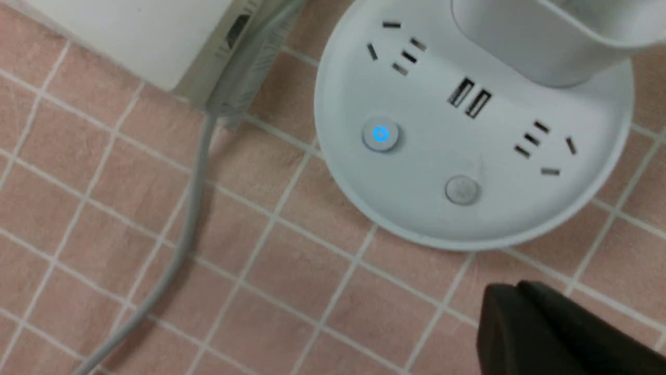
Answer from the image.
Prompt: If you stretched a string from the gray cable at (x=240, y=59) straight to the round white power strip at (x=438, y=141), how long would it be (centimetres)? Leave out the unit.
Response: 10.2

